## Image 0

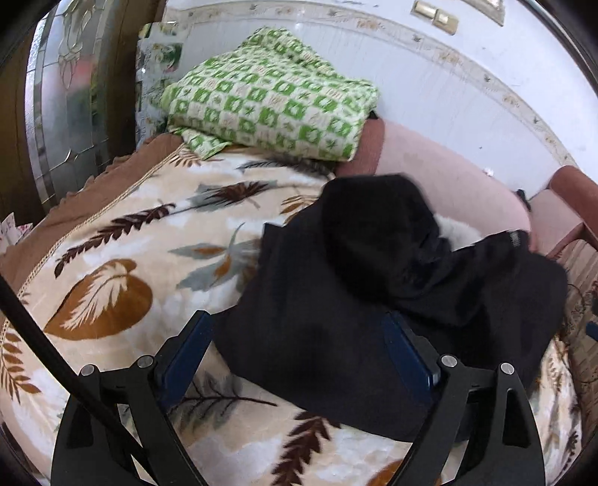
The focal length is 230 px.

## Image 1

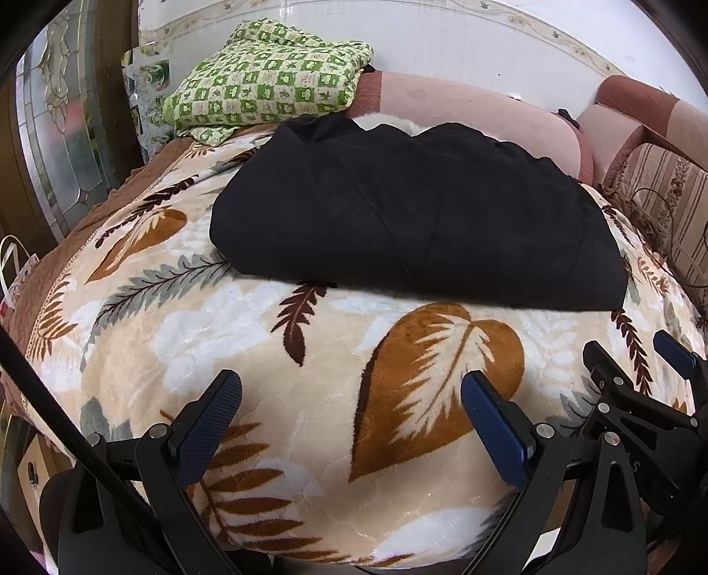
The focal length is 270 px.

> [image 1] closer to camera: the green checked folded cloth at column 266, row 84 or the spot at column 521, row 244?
The spot at column 521, row 244 is nearer the lens.
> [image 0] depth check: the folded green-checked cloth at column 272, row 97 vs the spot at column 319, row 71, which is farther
The spot at column 319, row 71 sits farther back.
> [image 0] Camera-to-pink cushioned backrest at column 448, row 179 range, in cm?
The camera is 49.9 cm from the pink cushioned backrest at column 448, row 179.
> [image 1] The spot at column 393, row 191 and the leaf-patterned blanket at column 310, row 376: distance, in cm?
Estimated: 15.0 cm.
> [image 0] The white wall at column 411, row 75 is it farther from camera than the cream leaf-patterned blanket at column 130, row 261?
yes
